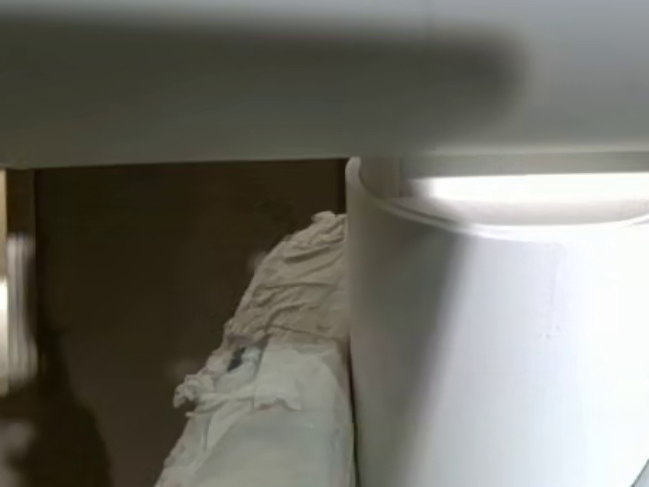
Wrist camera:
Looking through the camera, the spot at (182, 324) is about 76.5 centimetres away.
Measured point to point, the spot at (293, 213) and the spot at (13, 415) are 26.8 centimetres apart.
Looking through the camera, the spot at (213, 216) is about 77.6 centimetres away.
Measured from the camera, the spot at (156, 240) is 76.1 centimetres away.
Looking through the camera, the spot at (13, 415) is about 72.2 centimetres away.
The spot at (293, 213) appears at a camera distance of 79.0 centimetres.
